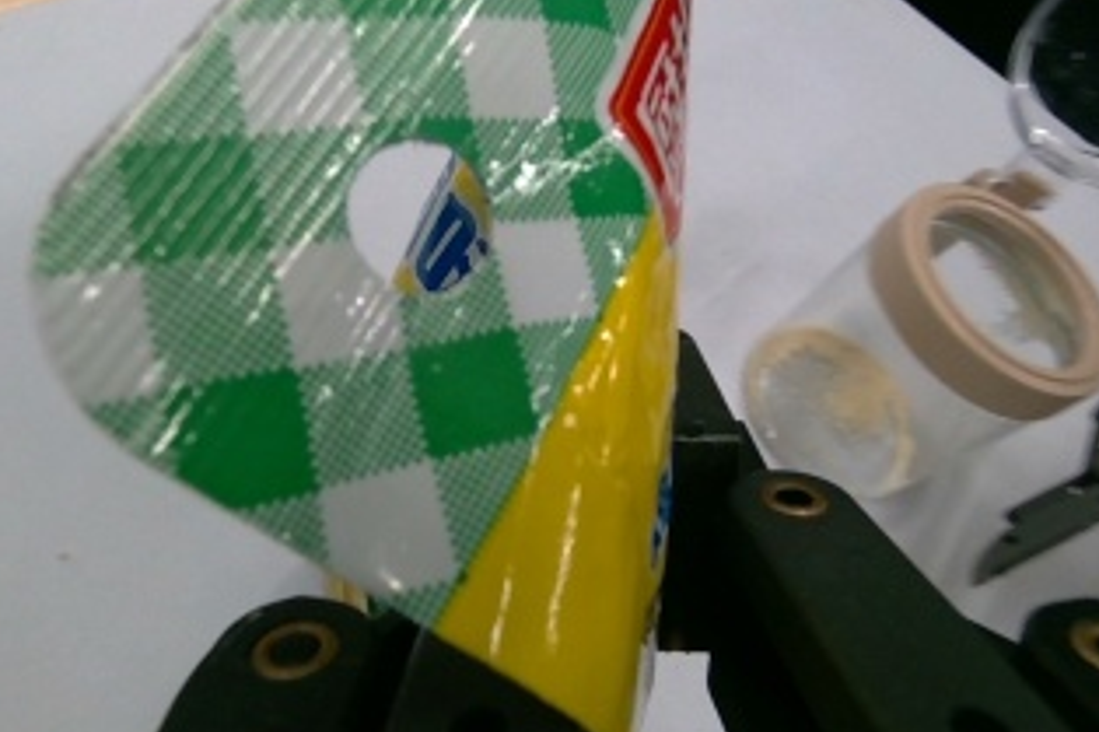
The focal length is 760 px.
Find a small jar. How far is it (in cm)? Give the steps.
Location: (950, 341)
Edge pixels: (840, 269), (995, 435)
Size in pixels = √((995 - 840)² + (435 - 269)²) = 227 px
Real size ≈ 7.0 cm
Depth = focal length × real size / size in pixels = 760 × 7.0 / 227 = 23.4 cm
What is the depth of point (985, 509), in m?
0.31
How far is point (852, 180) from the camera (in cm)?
38.9
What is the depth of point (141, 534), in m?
0.20
